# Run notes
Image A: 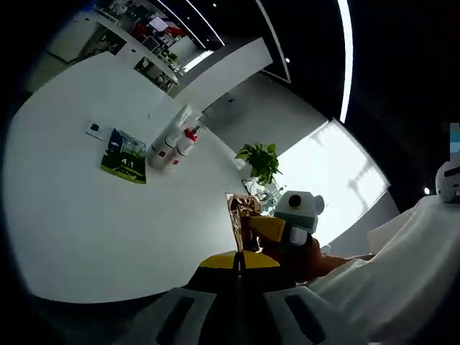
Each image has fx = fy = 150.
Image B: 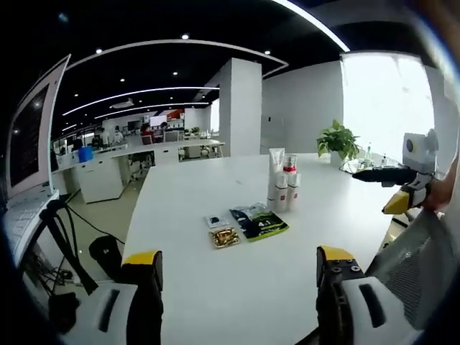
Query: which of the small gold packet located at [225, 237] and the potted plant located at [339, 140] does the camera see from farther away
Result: The potted plant
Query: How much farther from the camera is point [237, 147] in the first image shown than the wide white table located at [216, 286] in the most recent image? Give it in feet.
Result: 8.9 ft
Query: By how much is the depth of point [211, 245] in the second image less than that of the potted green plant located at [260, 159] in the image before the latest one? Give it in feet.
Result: 2.8 ft
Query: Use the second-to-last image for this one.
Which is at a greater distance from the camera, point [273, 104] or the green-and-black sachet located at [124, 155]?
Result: Point [273, 104]
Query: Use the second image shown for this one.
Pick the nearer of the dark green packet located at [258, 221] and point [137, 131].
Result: The dark green packet located at [258, 221]
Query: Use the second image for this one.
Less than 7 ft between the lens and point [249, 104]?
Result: No
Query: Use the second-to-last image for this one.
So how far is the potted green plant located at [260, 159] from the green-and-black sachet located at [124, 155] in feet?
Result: 3.3 ft
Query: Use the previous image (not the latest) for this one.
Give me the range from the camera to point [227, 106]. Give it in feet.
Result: 10.5 ft
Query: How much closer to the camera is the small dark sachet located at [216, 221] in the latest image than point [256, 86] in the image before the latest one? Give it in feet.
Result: 8.8 ft
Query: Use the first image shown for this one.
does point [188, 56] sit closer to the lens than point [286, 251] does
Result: No
